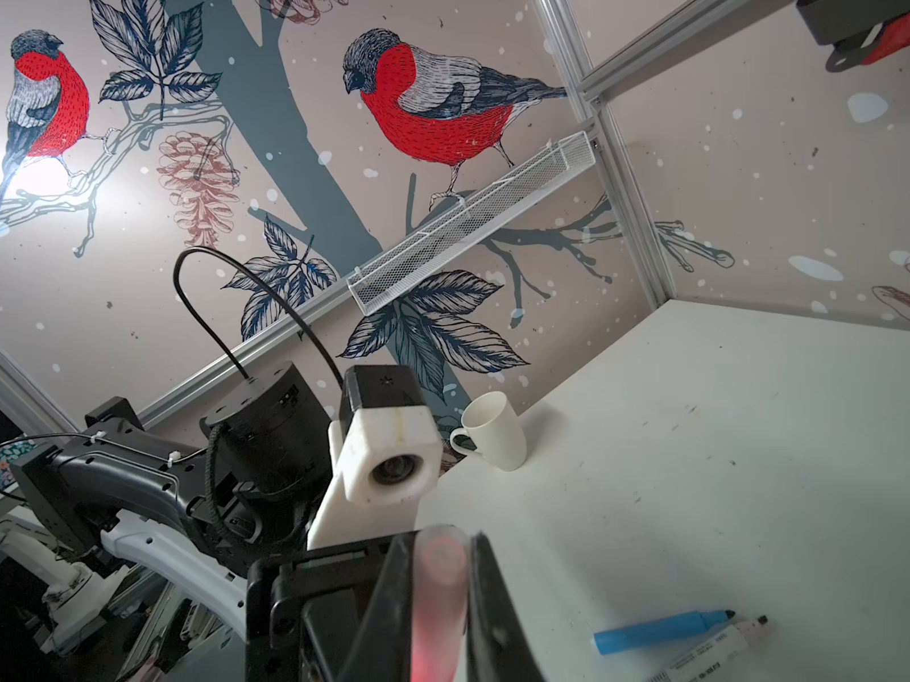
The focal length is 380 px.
From the viewpoint of this photo, the white pen at pixel (714, 646) is 12 inches away.
Measured from the camera, the farther of the pink pen at pixel (424, 643) and the uncapped blue pen at pixel (657, 631) is the uncapped blue pen.
In reality, the white mug is 4 inches wide.
